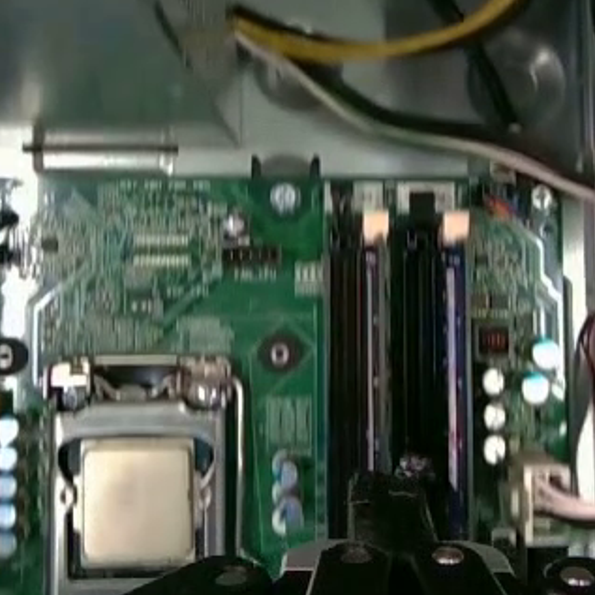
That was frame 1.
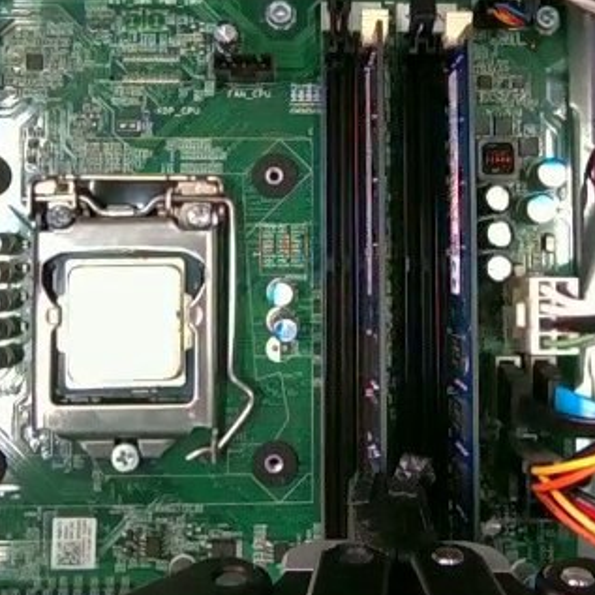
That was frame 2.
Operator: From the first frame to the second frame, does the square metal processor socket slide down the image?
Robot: no
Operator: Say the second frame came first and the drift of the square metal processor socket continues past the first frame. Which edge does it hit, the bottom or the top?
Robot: the bottom
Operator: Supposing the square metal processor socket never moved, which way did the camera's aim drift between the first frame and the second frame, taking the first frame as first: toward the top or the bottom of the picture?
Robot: the bottom
